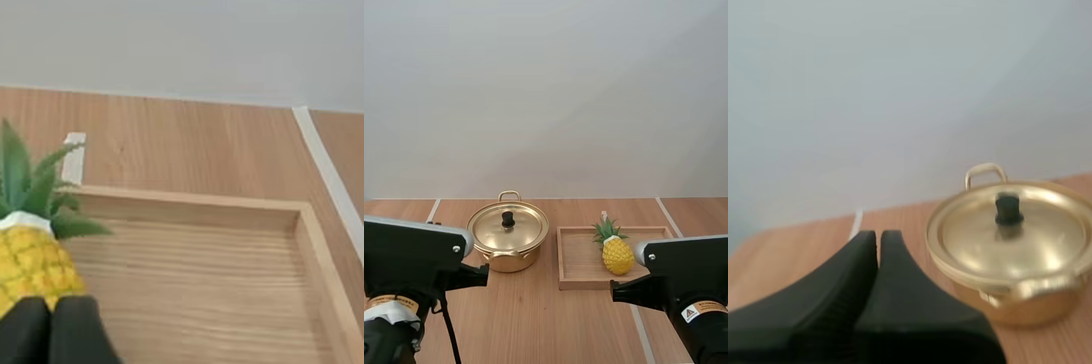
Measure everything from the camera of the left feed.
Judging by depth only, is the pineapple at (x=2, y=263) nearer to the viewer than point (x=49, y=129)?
Yes.
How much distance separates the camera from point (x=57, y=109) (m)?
Looks like 0.457 m.
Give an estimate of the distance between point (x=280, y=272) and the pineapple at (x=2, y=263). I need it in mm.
Roughly 153 mm in a straight line.
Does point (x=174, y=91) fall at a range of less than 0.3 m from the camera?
No.
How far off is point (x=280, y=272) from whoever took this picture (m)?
Roughly 0.336 m.
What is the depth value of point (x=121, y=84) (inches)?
Approximately 18.9 in.
